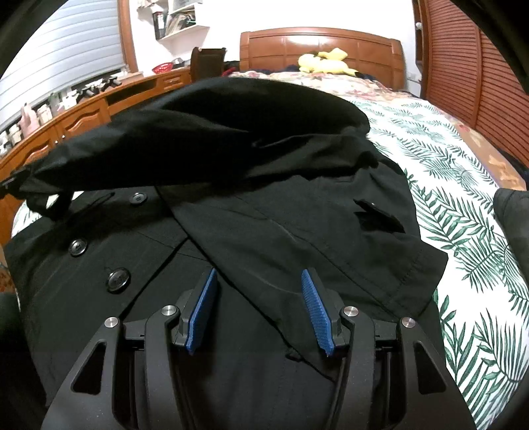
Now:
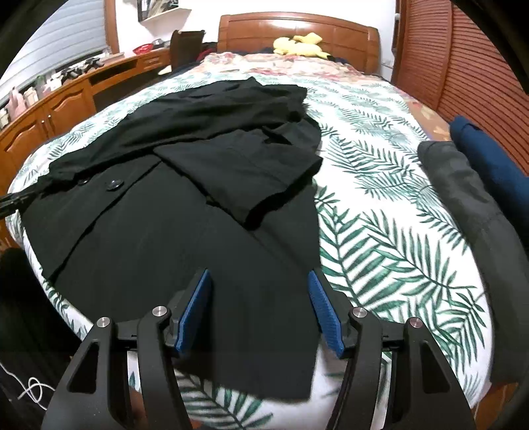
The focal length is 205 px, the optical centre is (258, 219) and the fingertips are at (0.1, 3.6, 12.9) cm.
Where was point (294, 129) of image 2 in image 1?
[374, 179]
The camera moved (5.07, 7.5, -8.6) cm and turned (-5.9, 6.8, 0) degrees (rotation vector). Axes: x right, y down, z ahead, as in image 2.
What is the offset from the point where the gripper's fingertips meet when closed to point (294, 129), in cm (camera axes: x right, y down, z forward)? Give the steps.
Same point in image 1: (374, 179)
Lens distortion: too large to triangulate
Depth by eye ≈ 28.8 cm
Right of the camera ≈ 5.5 cm
Down from the camera ≈ -13.8 cm
From the fingertips = (right, down, depth) - fingertips = (5.5, -13.8, 28.8) - (0.1, 3.6, 12.9) = (5.4, -17.4, 15.9) cm
Between the fingers? no
